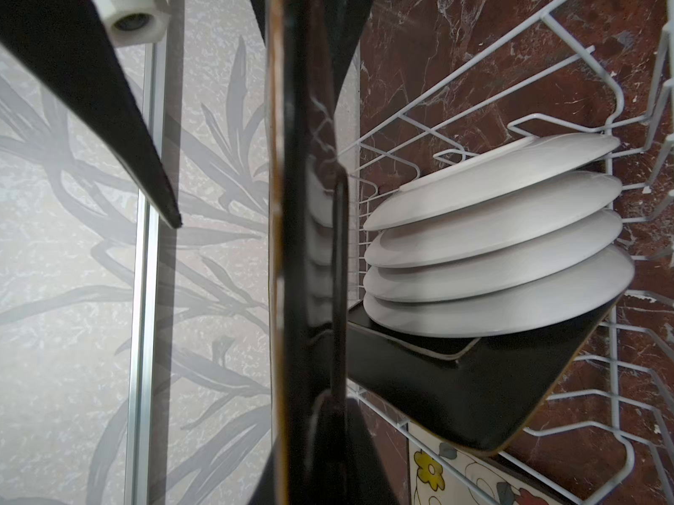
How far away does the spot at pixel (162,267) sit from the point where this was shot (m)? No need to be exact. about 0.47 m
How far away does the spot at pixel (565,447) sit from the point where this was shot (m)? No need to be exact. about 0.28 m
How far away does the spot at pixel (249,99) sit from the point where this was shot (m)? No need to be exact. about 0.55 m
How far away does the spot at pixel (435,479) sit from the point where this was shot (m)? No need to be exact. about 0.39 m
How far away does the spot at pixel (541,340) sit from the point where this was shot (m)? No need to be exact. about 0.16 m
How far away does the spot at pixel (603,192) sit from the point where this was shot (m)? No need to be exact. about 0.18 m
